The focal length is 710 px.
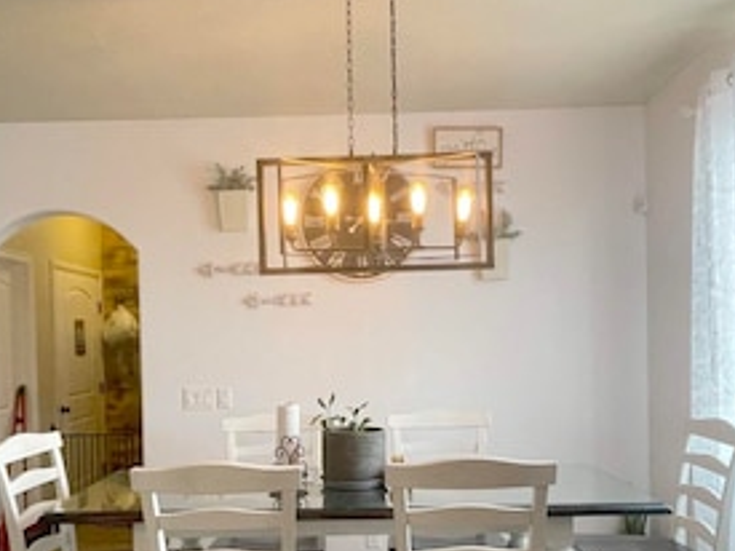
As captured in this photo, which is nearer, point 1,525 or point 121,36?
point 121,36

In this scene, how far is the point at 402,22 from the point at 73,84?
1.57 metres

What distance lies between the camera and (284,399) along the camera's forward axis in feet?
12.4

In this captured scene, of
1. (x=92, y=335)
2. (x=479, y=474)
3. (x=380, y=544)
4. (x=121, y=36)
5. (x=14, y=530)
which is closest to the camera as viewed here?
(x=479, y=474)

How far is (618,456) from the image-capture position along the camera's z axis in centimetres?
381

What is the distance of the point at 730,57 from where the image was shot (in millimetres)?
3075

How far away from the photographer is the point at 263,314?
12.5ft

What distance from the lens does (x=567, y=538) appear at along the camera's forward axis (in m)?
2.20

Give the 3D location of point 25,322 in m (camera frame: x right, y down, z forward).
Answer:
(-2.36, 0.35, 4.84)

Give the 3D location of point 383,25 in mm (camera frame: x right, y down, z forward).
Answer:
(57, -931, 2845)

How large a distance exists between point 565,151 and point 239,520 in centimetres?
284

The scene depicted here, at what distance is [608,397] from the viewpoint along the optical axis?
385 centimetres

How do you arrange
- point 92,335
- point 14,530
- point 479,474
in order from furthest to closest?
1. point 92,335
2. point 14,530
3. point 479,474

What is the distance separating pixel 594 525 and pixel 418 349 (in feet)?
4.09

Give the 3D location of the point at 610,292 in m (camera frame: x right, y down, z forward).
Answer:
(1.31, 0.12, 3.90)

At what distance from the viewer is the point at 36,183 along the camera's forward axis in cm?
387

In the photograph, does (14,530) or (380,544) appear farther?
(380,544)

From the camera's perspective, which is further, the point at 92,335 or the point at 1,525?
the point at 92,335

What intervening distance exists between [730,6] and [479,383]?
2.02 metres

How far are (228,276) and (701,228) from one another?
2.29 meters

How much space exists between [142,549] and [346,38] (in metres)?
2.06

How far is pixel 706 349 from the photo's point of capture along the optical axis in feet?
9.93

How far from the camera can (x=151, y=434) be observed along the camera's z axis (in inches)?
148
